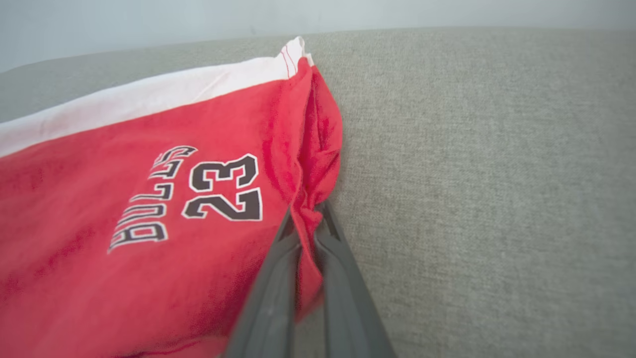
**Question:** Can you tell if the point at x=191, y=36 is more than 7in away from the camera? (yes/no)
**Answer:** yes

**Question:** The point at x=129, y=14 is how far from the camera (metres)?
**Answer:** About 0.368m.

